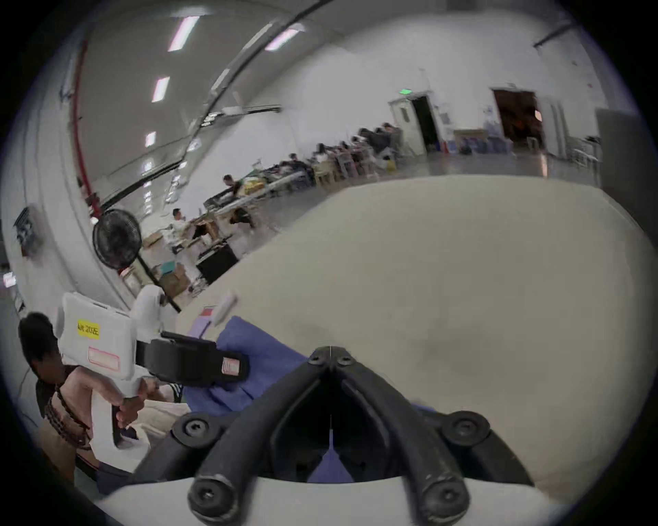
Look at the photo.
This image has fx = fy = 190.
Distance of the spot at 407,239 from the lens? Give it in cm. 54.4 cm
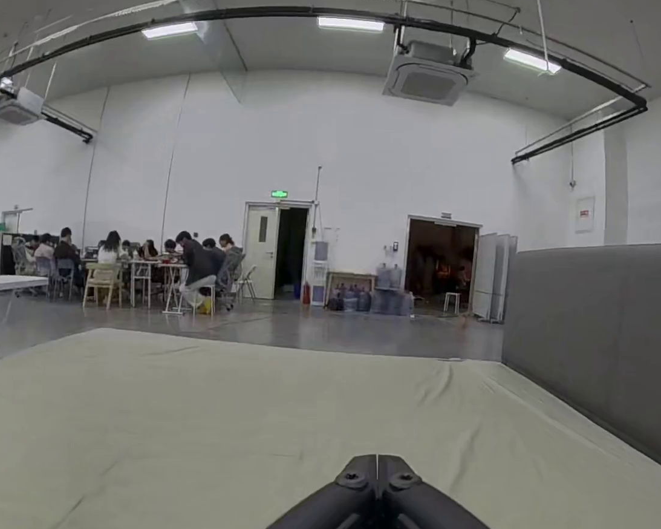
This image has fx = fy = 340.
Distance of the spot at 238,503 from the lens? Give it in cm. 43.2 cm
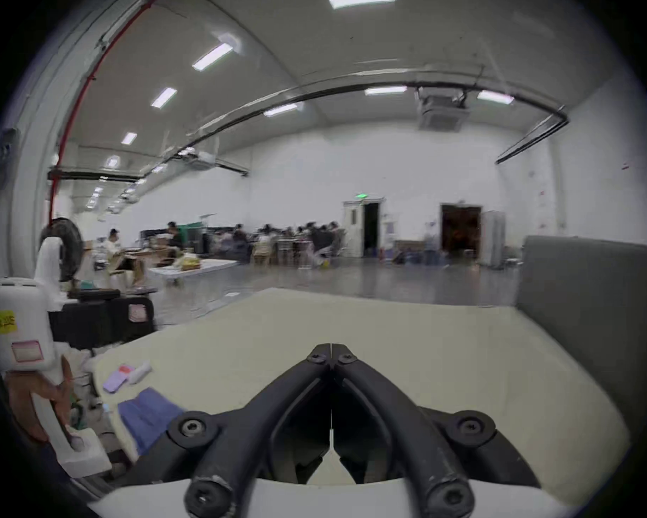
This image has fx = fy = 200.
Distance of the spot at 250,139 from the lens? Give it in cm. 756.4 cm
